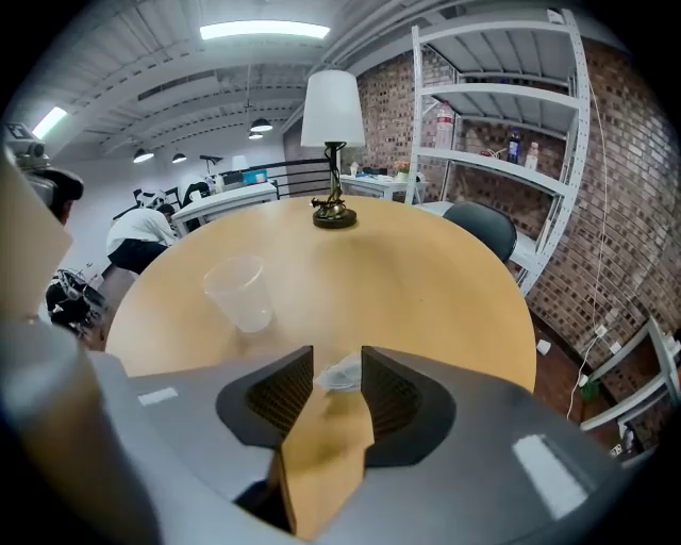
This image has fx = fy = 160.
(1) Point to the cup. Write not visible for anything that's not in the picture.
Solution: <239, 294>
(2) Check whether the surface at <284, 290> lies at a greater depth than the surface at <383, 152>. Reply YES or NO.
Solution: NO
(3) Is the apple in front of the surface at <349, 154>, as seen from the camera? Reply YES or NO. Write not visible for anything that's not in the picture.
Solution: not visible
